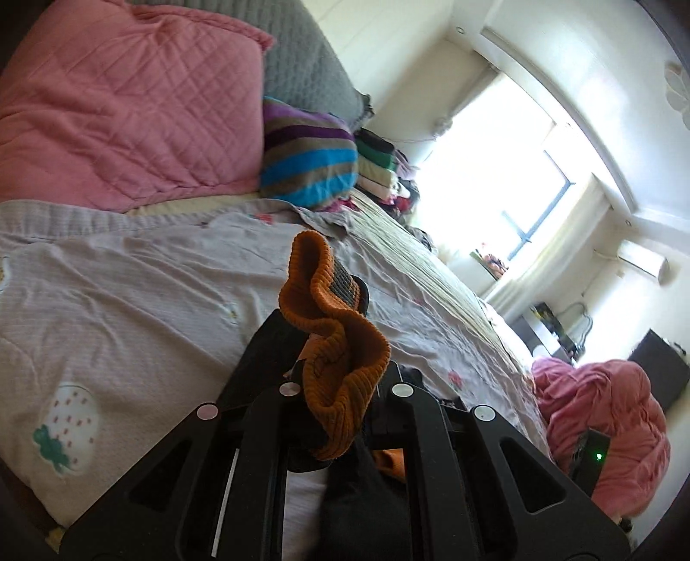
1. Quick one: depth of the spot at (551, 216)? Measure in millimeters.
About 2713 millimeters.
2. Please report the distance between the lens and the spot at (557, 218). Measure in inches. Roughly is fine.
About 100 inches.
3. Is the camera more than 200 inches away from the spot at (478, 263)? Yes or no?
No.
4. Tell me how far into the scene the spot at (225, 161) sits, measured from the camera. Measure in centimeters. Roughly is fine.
About 48 centimeters.
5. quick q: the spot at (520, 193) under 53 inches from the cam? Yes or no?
No.
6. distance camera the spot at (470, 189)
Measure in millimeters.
About 2649 millimeters.
